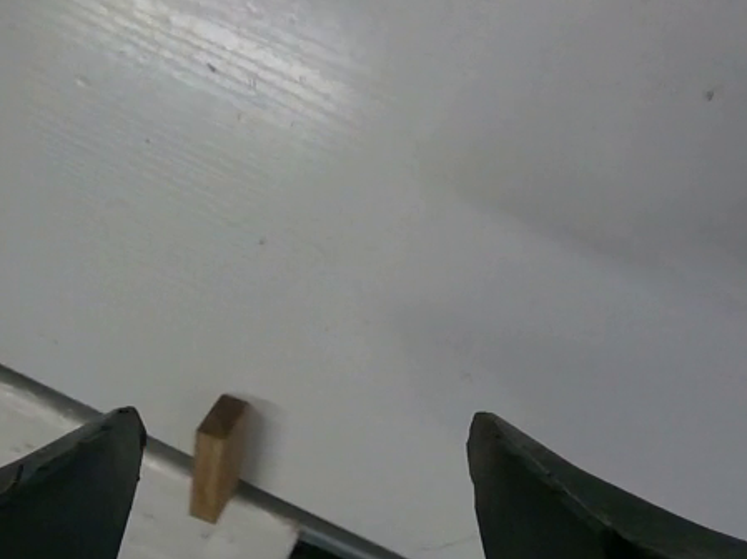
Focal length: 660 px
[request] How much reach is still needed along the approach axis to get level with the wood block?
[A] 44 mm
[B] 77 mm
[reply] B
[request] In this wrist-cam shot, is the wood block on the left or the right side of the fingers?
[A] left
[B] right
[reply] A
